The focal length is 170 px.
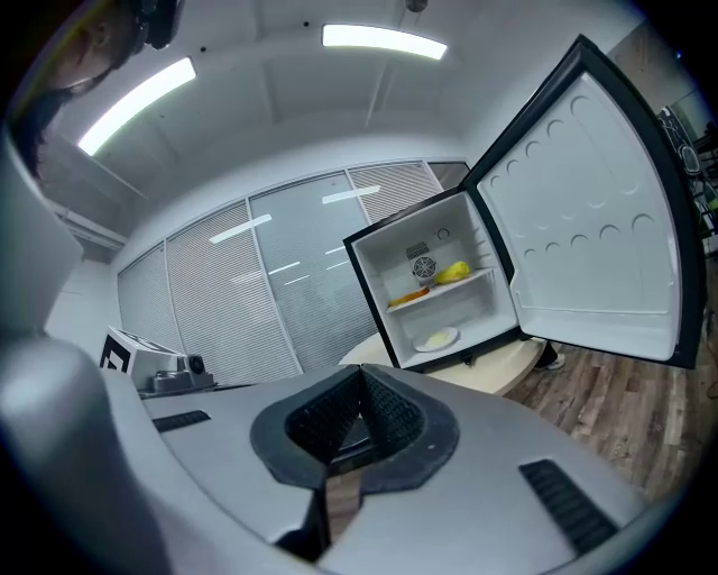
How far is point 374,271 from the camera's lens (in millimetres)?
614

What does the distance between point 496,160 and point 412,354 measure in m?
0.561

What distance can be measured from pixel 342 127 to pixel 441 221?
2286 millimetres

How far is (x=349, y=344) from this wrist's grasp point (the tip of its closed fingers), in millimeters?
1421

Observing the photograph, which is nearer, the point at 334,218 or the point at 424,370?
the point at 424,370

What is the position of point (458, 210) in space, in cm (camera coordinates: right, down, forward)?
(31.4, -23.3, 47.5)

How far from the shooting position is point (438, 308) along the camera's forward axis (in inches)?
24.71

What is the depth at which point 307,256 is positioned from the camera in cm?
150.2

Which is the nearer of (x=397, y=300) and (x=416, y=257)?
(x=397, y=300)

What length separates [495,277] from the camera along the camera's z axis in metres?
0.424

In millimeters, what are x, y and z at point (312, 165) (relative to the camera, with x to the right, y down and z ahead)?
(-540, -1328, 1657)

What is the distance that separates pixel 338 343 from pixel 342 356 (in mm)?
127

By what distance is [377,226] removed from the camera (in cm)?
48.0

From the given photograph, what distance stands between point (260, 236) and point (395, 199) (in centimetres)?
146.5

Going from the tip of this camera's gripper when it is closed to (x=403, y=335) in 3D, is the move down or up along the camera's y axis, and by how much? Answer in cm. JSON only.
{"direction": "down", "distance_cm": 13.8}

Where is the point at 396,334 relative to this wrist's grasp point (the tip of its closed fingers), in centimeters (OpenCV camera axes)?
(12.3, 11.0, 41.6)

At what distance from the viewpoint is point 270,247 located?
1.459 m

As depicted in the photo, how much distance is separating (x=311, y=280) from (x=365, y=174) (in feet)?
4.396

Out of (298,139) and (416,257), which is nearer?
(416,257)

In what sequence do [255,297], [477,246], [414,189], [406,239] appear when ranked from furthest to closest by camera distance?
[414,189] > [255,297] > [406,239] > [477,246]

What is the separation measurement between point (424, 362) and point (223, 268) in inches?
69.35

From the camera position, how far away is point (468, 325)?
0.526 metres

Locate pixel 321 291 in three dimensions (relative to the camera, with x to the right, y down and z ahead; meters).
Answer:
(-0.343, 0.073, 1.473)

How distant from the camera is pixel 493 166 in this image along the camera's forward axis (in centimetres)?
26.8

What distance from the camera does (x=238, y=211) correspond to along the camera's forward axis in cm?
144.3

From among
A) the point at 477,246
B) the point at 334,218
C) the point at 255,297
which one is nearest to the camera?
the point at 477,246

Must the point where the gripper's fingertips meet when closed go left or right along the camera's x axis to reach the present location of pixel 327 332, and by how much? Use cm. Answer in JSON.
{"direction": "left", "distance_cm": 28.2}
